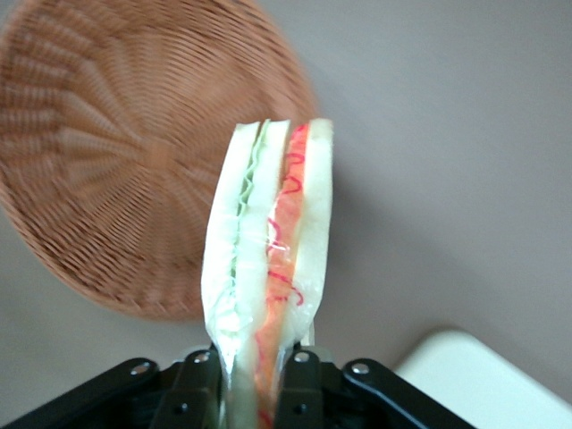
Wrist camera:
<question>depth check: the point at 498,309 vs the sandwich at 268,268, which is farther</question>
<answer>I think the point at 498,309.</answer>
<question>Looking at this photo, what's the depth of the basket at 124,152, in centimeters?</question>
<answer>Depth: 33cm.</answer>
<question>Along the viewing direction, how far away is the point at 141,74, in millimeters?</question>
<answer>Roughly 308mm from the viewpoint.</answer>
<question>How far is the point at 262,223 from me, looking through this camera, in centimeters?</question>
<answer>Approximately 13cm.</answer>
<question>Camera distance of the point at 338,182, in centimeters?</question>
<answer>Close to 32cm.</answer>
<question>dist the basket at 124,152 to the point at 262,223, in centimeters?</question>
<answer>Estimated: 25cm.</answer>
